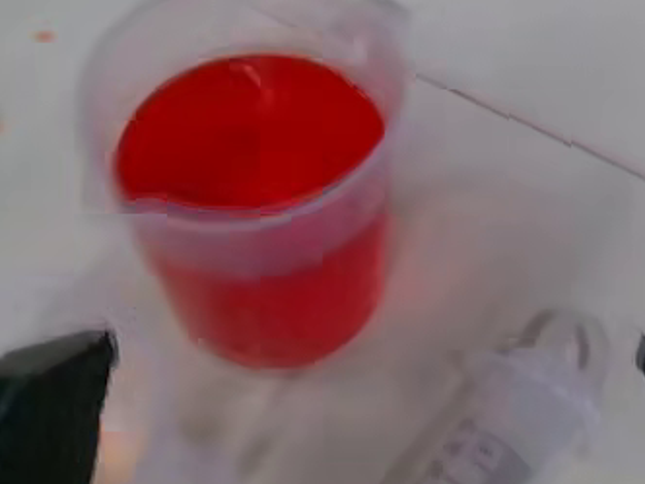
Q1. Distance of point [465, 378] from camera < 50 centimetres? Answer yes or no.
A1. yes

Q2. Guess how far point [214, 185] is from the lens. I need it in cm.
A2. 25.1 centimetres

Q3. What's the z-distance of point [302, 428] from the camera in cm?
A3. 27.3 centimetres

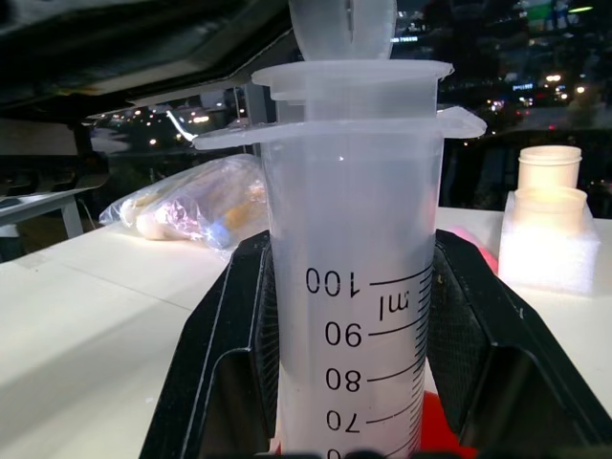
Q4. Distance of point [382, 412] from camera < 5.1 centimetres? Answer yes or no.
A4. no

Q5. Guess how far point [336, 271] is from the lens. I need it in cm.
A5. 6.8 centimetres

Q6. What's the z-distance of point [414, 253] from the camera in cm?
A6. 7.0 centimetres

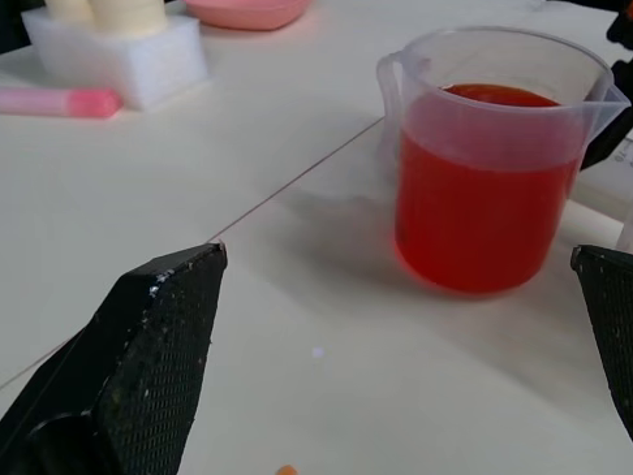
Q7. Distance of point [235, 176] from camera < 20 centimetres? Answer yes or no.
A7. no

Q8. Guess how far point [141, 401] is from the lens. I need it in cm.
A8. 6.6 centimetres

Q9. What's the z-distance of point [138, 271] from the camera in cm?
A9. 7.8 centimetres

